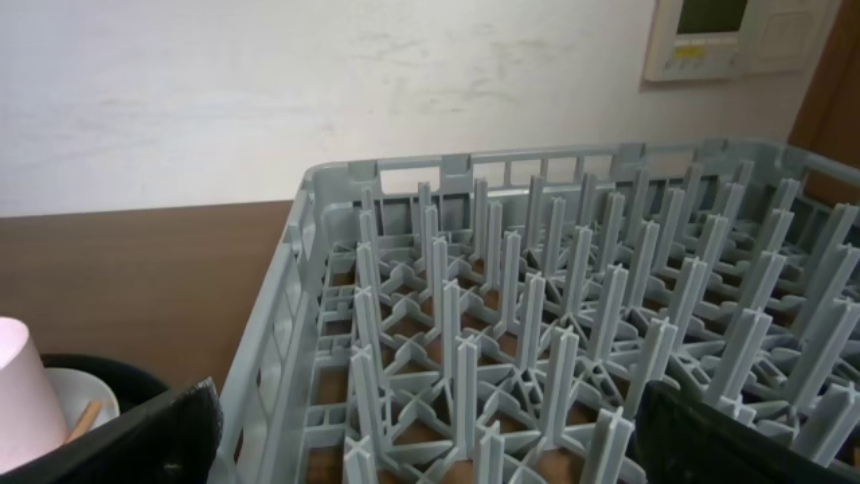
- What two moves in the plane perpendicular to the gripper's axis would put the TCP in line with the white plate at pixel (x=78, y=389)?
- left by 24.2 cm and down by 14.7 cm
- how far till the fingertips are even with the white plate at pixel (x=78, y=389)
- about 15.6 cm
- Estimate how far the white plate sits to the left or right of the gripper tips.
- left by 24.2 cm
